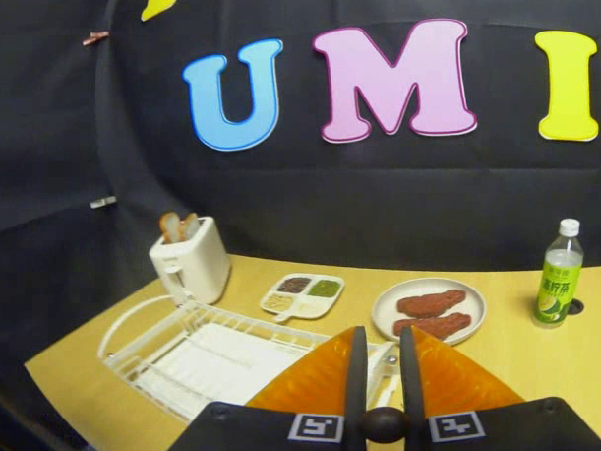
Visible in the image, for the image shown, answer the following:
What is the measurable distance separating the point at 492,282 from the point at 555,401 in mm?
586

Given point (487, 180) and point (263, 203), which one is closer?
point (487, 180)

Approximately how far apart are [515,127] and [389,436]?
26.82 inches

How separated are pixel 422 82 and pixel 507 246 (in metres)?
0.469

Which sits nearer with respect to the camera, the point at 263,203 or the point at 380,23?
the point at 380,23

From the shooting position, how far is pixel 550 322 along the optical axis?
14.38 inches

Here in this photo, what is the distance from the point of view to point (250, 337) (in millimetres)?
551

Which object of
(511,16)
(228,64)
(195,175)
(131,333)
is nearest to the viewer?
(511,16)

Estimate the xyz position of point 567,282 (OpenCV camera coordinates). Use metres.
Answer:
(0.359, 0.104, 0.329)

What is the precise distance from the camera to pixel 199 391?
433 mm

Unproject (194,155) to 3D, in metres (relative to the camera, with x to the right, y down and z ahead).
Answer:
(-0.305, -0.211, 0.847)

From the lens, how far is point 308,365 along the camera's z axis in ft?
0.375

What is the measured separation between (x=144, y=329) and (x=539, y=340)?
76.2 centimetres

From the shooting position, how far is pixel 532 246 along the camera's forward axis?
60.4 cm

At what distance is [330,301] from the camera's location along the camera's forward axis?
1.980 feet

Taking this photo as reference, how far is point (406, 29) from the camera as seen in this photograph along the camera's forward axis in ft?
1.728

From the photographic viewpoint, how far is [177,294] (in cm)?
65.2
